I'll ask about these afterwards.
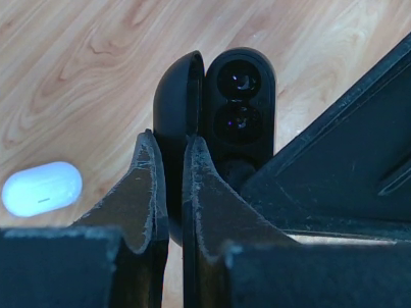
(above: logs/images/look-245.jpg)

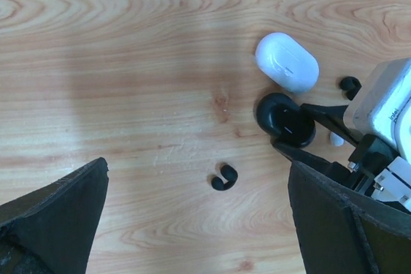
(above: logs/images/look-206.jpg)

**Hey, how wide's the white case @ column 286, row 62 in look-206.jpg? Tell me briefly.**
Somewhere near 0.040 m.

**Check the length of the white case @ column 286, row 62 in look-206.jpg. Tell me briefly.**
Best guess, 0.068 m.

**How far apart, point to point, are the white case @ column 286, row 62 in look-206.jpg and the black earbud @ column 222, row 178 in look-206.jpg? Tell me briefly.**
I get 0.124 m.

